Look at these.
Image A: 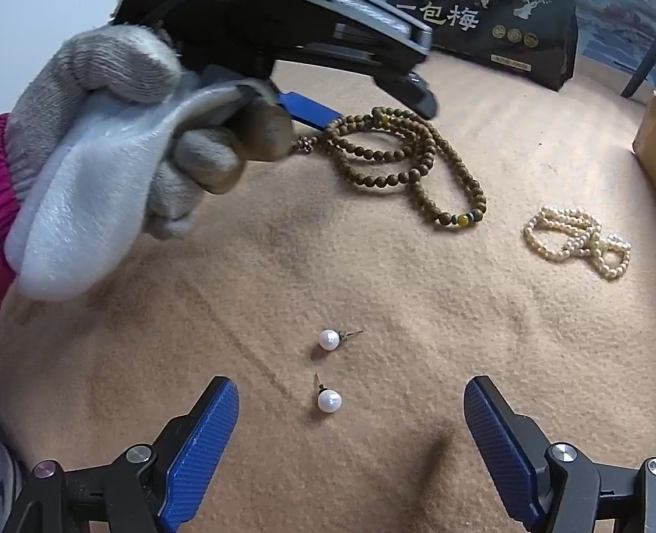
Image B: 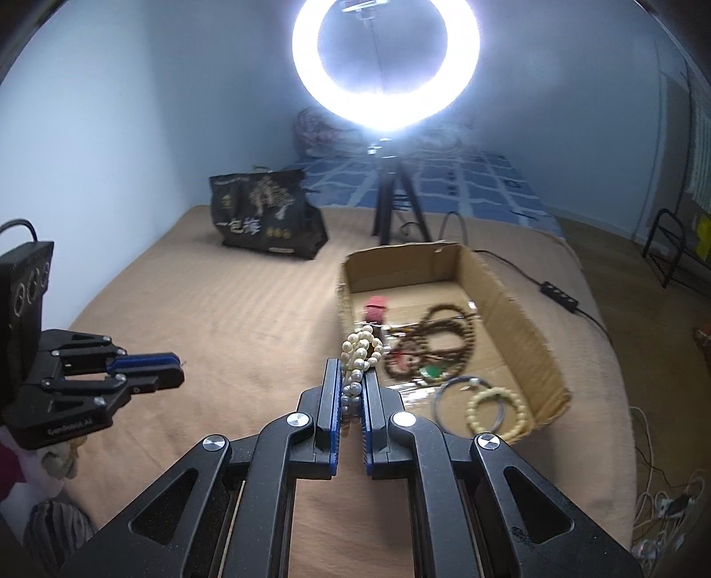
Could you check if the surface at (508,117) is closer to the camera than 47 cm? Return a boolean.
False
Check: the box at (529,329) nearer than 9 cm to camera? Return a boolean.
False
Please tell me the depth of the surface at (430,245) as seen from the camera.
35 cm.
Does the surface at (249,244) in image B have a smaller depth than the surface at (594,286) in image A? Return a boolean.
False
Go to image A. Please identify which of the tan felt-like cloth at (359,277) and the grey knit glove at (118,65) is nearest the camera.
The grey knit glove.
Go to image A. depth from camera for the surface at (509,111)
25 cm.
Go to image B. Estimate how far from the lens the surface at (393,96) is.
28 cm.
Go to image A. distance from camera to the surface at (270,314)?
16 cm.
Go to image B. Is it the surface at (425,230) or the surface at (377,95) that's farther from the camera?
The surface at (425,230).
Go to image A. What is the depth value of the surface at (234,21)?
11 cm.
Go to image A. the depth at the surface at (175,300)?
17 cm.
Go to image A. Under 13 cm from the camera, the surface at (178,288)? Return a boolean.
False
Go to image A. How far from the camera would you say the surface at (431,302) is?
15 cm.
